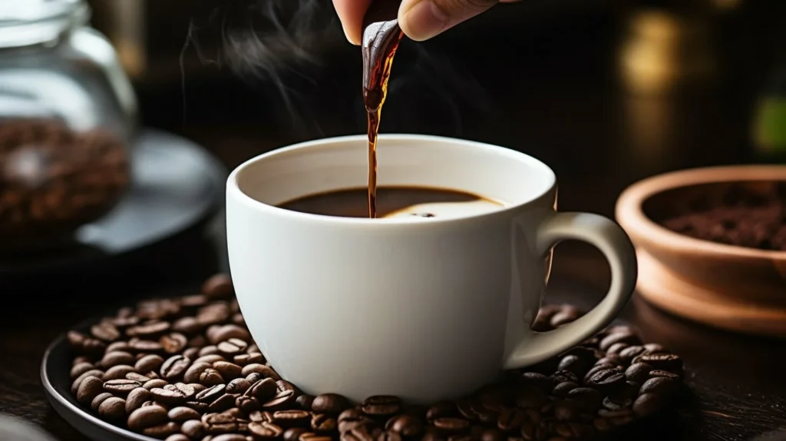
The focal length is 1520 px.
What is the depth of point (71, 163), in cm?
52.1
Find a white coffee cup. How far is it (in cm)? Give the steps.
Location: (405, 270)
Edge pixels: (229, 263), (635, 276)
Size in pixels = sqrt((635 - 229)**2 + (276 - 263)**2) = 406 px
Physical size ~ 10.0 cm
Depth = focal length * physical size / size in pixels = 1520 * 10.0 / 406 = 37.4 cm
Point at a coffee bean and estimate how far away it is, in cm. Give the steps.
Location: (661, 362)
Edge pixels: (633, 359), (681, 364)
Size in pixels = sqrt((681 - 633)**2 + (364 - 359)**2) = 48 px
Physical size ~ 1.3 cm
Depth = focal length * physical size / size in pixels = 1520 * 1.3 / 48 = 41.2 cm
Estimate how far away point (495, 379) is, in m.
0.385
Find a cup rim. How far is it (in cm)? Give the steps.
Location: (382, 221)
Edge pixels: (226, 188), (554, 176)
Size in pixels = sqrt((554 - 226)**2 + (188 - 176)**2) = 328 px
Physical size ~ 8.2 cm
Depth = focal length * physical size / size in pixels = 1520 * 8.2 / 328 = 38.0 cm
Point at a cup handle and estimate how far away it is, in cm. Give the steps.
Location: (609, 303)
Edge pixels: (534, 363), (610, 220)
Size in pixels = sqrt((610 - 534)**2 + (363 - 220)**2) = 162 px
Physical size ~ 4.0 cm
Depth = focal length * physical size / size in pixels = 1520 * 4.0 / 162 = 37.5 cm
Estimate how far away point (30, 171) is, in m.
0.510
